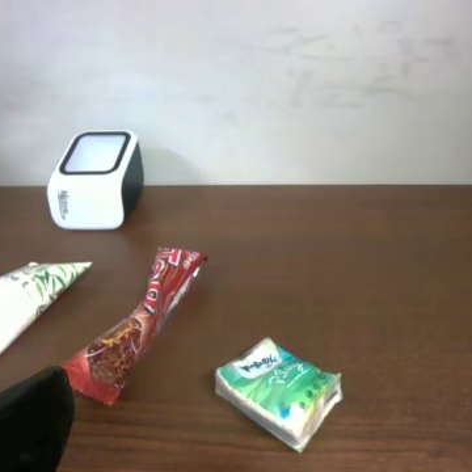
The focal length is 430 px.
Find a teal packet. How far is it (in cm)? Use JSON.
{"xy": [283, 392], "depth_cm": 26.9}
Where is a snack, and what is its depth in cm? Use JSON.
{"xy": [100, 366], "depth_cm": 30.5}
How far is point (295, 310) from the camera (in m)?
0.39
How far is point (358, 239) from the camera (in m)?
0.50
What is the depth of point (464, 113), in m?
0.58
